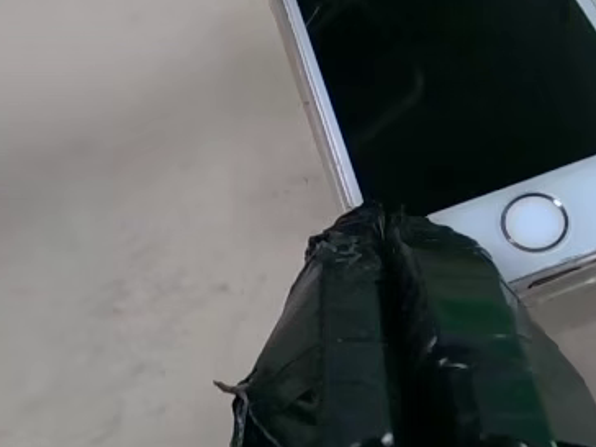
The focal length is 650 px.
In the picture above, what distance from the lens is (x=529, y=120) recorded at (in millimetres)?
109

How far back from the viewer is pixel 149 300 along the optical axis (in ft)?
0.41

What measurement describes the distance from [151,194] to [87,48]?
0.147 ft

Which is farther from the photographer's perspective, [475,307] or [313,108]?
[313,108]

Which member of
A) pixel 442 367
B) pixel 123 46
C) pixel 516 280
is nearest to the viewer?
pixel 442 367

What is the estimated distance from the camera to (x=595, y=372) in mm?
98

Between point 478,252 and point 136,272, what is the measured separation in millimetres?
72

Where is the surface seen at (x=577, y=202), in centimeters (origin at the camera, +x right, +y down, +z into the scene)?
(4.5, -0.3, 10.2)

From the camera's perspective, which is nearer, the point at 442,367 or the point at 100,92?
the point at 442,367

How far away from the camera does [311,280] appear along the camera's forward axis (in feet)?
0.26

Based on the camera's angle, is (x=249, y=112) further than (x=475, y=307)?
Yes

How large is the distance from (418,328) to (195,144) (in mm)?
79

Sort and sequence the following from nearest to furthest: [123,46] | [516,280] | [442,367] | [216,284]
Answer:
1. [442,367]
2. [516,280]
3. [216,284]
4. [123,46]

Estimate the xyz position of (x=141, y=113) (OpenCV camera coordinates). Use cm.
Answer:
(-3.4, -2.4, 14.1)

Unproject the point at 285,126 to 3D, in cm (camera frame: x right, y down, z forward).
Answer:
(-0.2, -1.9, 12.9)

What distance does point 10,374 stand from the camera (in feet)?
0.42

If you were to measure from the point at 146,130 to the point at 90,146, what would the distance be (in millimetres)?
14

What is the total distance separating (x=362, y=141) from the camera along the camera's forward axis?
0.12 m

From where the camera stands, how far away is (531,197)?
0.341 ft

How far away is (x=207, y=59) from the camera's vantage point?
140mm

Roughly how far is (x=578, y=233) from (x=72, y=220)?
98mm

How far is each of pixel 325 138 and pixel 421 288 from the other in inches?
2.19

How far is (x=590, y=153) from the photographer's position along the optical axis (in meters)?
0.10
